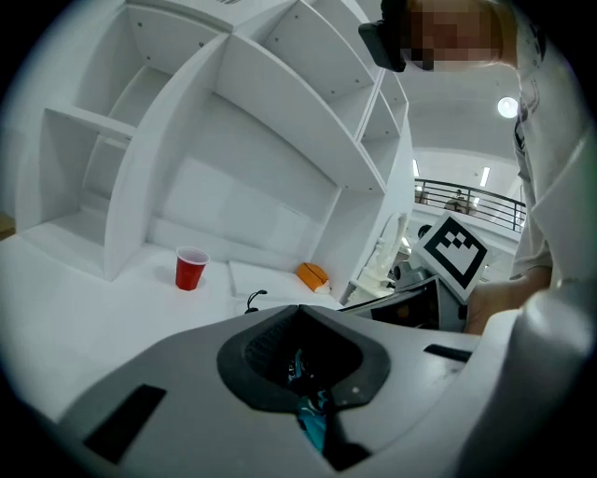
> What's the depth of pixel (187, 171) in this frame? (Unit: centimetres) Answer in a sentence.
In this image, the depth of pixel (187, 171) is roughly 38.3 centimetres.
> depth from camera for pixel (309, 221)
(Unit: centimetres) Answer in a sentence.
Seen from the camera, pixel (309, 221) lies at a depth of 73.6 centimetres.
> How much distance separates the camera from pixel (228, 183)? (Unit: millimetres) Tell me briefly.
The range from the camera to pixel (228, 183) is 475 millimetres.
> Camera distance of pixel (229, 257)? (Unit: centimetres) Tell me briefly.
The z-distance from the camera to pixel (229, 257) is 54.7 centimetres.
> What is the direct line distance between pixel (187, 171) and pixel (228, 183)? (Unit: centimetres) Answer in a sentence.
The direct distance between pixel (187, 171) and pixel (228, 183) works out to 14.9 centimetres.
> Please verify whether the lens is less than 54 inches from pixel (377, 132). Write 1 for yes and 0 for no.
1
